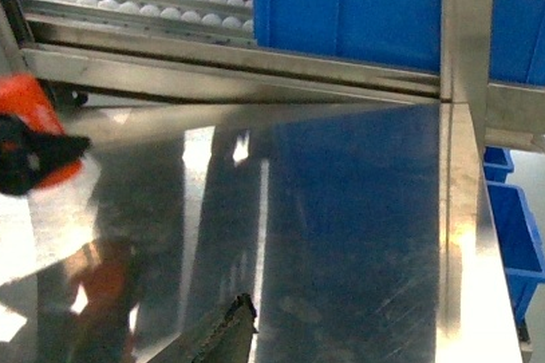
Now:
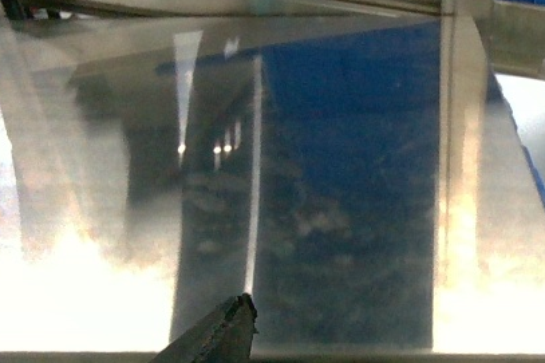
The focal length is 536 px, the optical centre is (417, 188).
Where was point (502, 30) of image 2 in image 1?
[497, 109]
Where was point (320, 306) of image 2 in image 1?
out of view
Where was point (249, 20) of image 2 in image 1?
[263, 110]
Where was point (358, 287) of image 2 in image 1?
out of view
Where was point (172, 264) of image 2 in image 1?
out of view
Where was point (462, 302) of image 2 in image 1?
out of view
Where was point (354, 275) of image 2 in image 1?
out of view
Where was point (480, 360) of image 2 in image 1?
out of view
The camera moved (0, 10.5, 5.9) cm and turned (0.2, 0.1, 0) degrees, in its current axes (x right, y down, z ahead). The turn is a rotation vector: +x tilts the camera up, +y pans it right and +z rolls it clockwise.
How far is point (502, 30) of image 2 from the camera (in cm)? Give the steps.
In image 1: (497, 109)
Lens distortion: small
Without the rotation = (497, 109) rotated by (-0.2, -0.1, 0) degrees = (496, 111)
Parallax in y = 111 − 30 = 81 px
Pixels from centre = 111 − 188 = -77 px
Depth = (focal length × move down − pixels from centre × move ahead) ÷ parallax = (536 × 10.5 − (-77) × 5.9) ÷ 81 = (5628 − (-454.3)) ÷ 81 = 6082.3 ÷ 81 = 75.1 cm
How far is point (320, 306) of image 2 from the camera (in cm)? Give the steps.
In image 1: out of view, so can't triangulate
Estimated depth ≈ 22.7 cm
